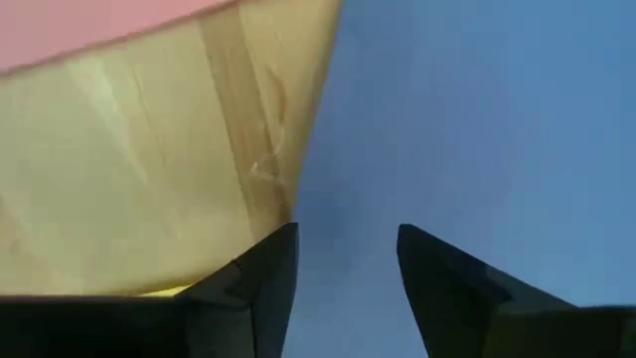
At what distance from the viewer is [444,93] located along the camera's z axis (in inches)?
4.79

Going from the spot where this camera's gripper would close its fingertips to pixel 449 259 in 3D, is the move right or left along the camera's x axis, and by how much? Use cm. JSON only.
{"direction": "right", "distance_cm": 2.1}

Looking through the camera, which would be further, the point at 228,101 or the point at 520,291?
the point at 228,101

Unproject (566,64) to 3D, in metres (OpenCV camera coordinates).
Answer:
(0.101, -0.049, 0.131)

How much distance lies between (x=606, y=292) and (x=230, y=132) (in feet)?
0.74

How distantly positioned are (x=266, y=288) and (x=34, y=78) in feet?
0.29

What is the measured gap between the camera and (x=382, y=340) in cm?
15.5

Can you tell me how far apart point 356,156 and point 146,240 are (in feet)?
0.26

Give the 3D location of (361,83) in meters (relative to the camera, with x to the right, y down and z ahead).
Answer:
(0.014, -0.035, 0.113)

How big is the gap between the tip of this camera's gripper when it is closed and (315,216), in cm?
2.0

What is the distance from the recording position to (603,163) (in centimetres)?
15.4

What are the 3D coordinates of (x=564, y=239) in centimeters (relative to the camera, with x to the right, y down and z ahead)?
(12.5, 2.9, 16.3)

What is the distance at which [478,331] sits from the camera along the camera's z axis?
0.203 ft

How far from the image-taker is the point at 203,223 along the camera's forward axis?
0.12m

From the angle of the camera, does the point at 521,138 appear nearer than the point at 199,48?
No

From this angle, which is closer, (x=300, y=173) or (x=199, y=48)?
(x=199, y=48)

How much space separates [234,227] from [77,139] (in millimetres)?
55

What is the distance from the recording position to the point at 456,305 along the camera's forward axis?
0.07 metres

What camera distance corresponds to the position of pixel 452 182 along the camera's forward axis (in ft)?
0.45

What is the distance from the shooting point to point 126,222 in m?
0.11

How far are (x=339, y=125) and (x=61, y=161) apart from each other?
8.9 cm

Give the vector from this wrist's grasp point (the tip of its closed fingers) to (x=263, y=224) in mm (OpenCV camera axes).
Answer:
(-31, -3, 11)

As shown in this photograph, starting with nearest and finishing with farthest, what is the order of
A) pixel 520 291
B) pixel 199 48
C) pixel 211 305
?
pixel 211 305, pixel 520 291, pixel 199 48

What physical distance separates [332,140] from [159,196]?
6.2 centimetres

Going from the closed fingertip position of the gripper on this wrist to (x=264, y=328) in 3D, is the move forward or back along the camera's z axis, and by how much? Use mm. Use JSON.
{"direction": "back", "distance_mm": 46}

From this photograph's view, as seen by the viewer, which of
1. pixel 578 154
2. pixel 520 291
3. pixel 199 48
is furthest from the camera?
pixel 578 154

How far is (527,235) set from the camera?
0.513 ft
